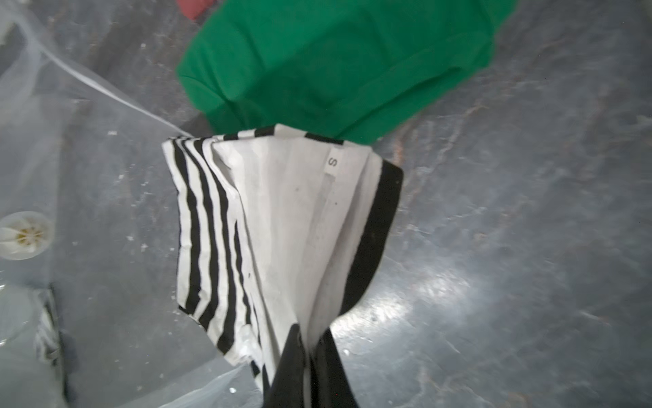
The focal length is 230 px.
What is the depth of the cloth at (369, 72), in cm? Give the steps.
True size: about 27.1 cm
Endpoints: (177, 72), (474, 72)
Size in pixels = 474 - 177 = 297 px
Depth = focal length * true size / size in pixels = 230 * 27.1 / 297 = 21.0 cm
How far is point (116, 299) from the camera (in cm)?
32.2
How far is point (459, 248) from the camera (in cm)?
20.1
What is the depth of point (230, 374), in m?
0.281
